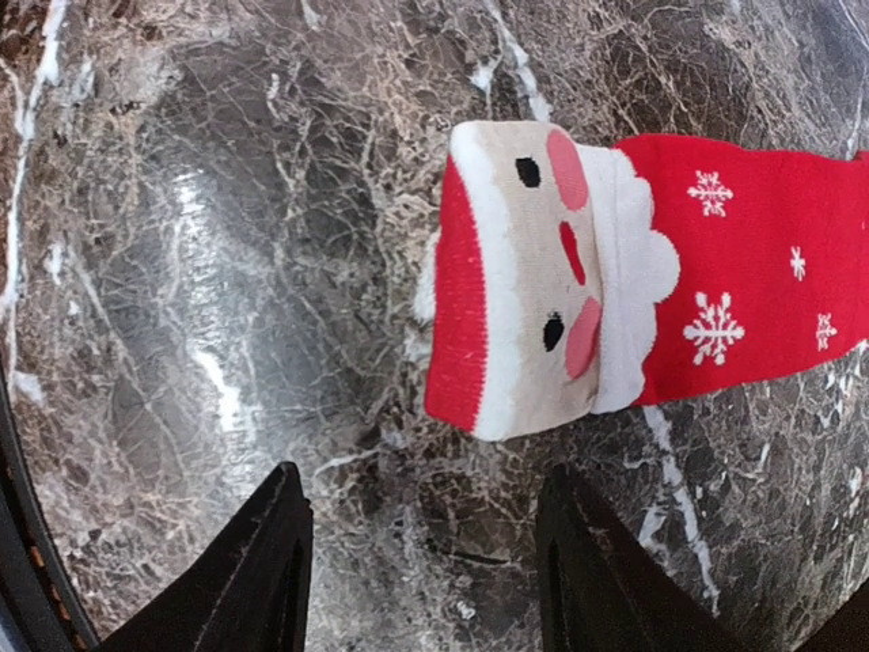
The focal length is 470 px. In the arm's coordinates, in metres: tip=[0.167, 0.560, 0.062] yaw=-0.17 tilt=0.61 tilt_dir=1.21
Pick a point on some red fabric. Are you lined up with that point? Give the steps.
Red fabric: at (789, 203)
Going straight down, the gripper lands at: (407, 435)
Offset right in the picture ≈ 0.130 m
Offset up in the picture ≈ 0.072 m
Picture right, in the arm's axes = (cos(yaw), sin(yaw)) = (cos(-0.17), sin(-0.17)) = (0.986, -0.169)
Picture up, in the arm's axes = (-sin(yaw), cos(yaw)) = (0.169, 0.986)
Move = offset right * picture right + offset up * picture up = 0.130 * (0.986, -0.169) + 0.072 * (0.169, 0.986) = (0.140, 0.049) m
Target = tip + move = (0.167, 0.560) + (0.140, 0.049) = (0.307, 0.609) m
Distance to move = sqrt(0.140^2 + 0.049^2) = 0.148 m
Lined up (within 0.02 m)? 0.148 >= 0.02, so no
